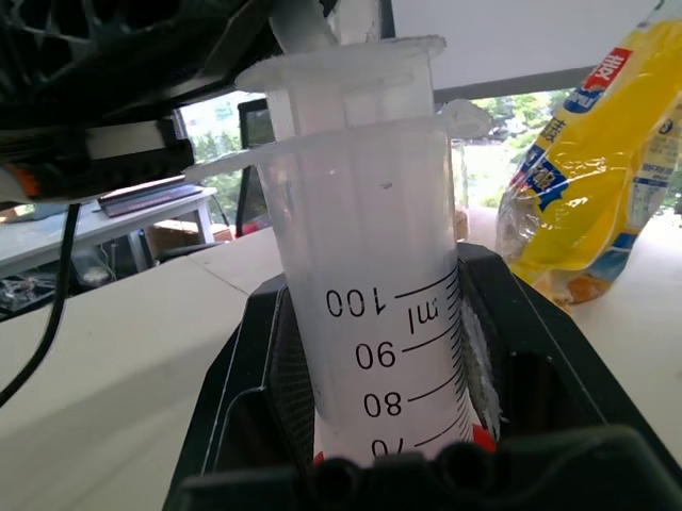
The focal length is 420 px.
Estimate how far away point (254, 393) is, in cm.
6.1
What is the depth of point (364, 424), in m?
0.079
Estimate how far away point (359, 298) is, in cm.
7.1
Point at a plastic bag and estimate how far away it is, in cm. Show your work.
Pixel: (588, 185)
Endpoints: (555, 115), (668, 179)
Span in the image = sqrt((668 - 555)**2 + (179 - 115)**2) = 130 px
True span ~ 8.1 cm
Depth = focal length * true span / span in the image = 420 * 8.1 / 130 = 26.2 cm
